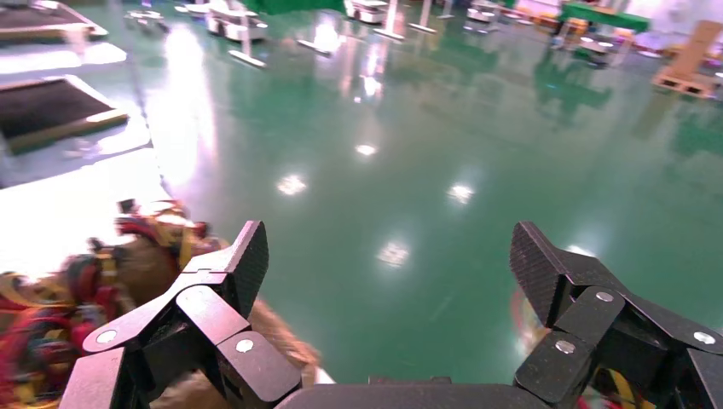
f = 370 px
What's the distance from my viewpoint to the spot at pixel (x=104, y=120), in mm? Approx. 1510 mm.
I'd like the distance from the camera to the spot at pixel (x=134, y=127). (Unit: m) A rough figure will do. Approx. 1.66 m.
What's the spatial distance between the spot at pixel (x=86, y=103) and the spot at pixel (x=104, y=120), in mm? Approx. 177 mm.
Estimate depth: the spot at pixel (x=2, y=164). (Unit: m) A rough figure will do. Approx. 1.24 m.
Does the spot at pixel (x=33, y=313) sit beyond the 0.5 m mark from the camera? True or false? False.
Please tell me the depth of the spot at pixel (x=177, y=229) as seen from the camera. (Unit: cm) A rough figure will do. Approx. 44 cm.
